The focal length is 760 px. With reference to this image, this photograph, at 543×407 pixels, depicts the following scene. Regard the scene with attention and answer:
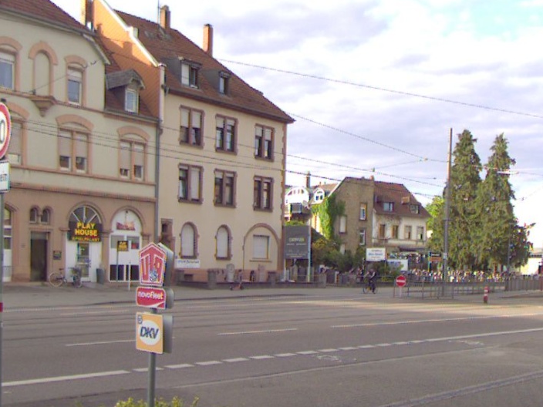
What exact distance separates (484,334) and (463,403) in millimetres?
10981

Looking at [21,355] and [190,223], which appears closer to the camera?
[21,355]

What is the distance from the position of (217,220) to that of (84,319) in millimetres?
29498

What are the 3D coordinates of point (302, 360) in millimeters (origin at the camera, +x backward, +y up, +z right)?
(-13750, -2767, 563)

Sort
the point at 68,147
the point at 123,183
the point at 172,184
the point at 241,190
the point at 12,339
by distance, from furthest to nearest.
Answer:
the point at 241,190 → the point at 172,184 → the point at 123,183 → the point at 68,147 → the point at 12,339

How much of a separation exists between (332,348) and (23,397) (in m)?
7.91

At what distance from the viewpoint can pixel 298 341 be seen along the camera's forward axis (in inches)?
659

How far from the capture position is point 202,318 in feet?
69.4

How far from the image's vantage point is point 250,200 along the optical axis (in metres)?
51.7

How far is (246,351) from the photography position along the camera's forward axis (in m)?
14.5

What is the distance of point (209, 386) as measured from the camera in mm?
10526

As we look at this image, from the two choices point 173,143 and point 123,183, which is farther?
point 173,143

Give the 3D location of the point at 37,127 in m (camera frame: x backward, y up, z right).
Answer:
(-38.92, 3.66, -11.87)

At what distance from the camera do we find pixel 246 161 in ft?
169

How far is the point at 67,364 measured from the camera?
39.7 feet

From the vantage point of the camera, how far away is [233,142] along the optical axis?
5048 cm

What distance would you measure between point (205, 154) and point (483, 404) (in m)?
40.1

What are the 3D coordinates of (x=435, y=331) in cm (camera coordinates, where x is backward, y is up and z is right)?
(-1980, -324, 428)

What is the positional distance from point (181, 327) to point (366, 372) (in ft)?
23.1

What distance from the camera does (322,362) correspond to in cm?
1333

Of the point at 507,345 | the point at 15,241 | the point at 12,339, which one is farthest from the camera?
the point at 15,241

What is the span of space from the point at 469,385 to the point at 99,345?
710 cm

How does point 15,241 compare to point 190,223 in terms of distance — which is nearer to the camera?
point 15,241
